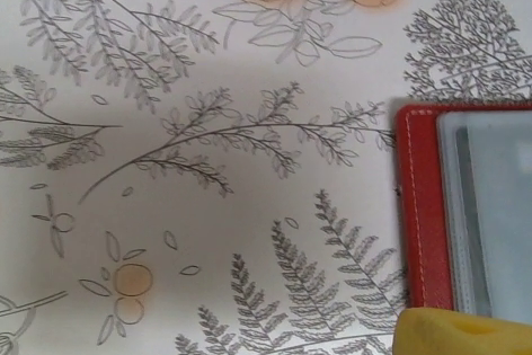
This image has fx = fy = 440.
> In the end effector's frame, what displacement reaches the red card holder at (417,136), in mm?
75 to the right, 13 up and 76 forward
